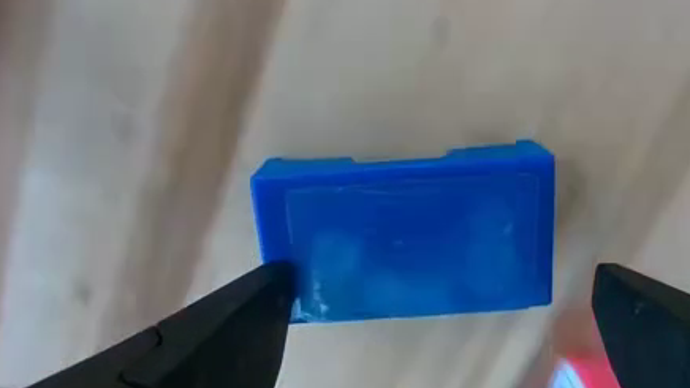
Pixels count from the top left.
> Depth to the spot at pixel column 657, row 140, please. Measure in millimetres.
110 mm from the camera.
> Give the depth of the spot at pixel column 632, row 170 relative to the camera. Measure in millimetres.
I'd say 113 mm.
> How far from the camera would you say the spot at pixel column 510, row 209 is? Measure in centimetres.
It's about 10.2 cm away.
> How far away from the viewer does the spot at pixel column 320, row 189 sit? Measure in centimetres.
Estimated at 10.5 cm.
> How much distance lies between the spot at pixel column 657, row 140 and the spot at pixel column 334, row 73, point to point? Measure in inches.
I get 2.9 in.
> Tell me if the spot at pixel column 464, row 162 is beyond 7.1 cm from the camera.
Yes
